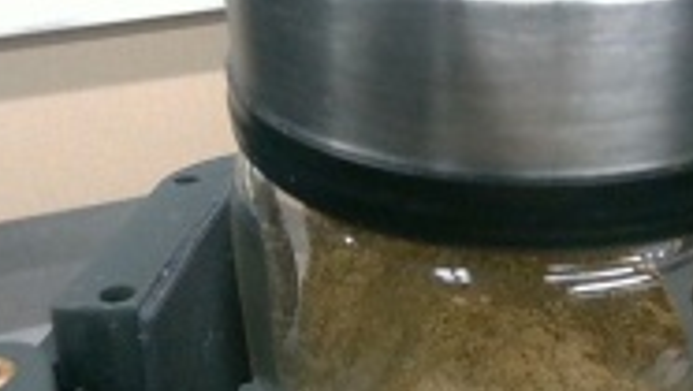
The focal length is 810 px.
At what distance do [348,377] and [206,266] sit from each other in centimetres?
2.0

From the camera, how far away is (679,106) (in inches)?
2.34

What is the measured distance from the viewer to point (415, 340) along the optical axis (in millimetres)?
71

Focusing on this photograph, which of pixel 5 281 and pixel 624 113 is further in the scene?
pixel 5 281

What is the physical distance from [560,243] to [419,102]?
1.6cm

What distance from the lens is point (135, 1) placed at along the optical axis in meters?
1.318

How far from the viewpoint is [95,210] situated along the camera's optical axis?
1489 millimetres

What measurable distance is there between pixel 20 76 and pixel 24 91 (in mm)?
26

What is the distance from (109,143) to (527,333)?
1.437m

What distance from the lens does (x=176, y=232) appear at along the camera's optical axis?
86mm

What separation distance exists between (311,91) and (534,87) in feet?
0.059

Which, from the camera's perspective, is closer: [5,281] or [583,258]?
[583,258]

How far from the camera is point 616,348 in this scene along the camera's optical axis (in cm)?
6.8

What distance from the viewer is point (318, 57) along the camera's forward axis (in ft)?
0.208

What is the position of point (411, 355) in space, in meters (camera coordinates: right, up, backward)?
(0.006, -0.014, -0.071)

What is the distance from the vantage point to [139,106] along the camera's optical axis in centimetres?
141.6

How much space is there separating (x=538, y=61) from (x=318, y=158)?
0.79 inches

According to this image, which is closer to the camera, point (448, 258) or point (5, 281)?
point (448, 258)

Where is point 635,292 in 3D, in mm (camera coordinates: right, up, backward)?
(24, -8, -66)

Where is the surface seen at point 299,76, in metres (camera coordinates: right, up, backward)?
(-0.004, 0.010, -0.065)

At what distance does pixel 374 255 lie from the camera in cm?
6.9
